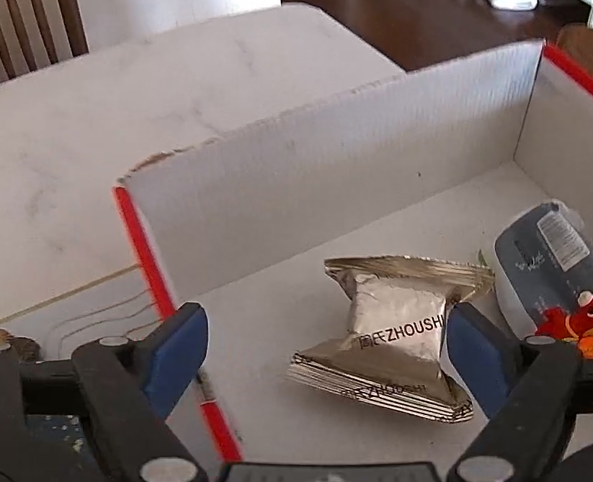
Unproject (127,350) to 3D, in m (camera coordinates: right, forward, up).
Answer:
(-0.035, 0.108, -0.023)

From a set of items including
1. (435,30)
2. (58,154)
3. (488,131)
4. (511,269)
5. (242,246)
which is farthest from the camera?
(435,30)

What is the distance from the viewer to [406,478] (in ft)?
0.20

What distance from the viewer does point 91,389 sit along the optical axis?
86 millimetres

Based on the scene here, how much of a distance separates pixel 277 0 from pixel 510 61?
1.17 meters

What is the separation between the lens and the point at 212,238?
30.2cm

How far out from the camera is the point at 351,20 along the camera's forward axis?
1.96 m

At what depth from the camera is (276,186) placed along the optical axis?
11.71 inches

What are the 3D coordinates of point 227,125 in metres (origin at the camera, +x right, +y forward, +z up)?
(-0.057, 0.434, 0.094)

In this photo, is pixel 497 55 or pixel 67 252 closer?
pixel 497 55

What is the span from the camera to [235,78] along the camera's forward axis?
47.5 cm

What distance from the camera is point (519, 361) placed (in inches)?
3.90

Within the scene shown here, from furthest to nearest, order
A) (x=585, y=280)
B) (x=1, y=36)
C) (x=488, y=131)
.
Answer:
1. (x=1, y=36)
2. (x=488, y=131)
3. (x=585, y=280)

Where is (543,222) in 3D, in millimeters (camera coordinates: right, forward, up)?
(136, 276, 8)

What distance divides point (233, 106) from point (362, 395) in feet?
0.92

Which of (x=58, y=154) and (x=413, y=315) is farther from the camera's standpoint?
(x=58, y=154)

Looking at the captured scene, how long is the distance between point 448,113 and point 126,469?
0.30m

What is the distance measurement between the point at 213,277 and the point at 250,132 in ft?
0.33

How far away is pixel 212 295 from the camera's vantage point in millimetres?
330

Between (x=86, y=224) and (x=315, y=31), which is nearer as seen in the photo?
(x=86, y=224)

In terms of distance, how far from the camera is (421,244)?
1.137 feet

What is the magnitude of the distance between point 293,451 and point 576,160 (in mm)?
254

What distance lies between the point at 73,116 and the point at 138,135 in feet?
0.26
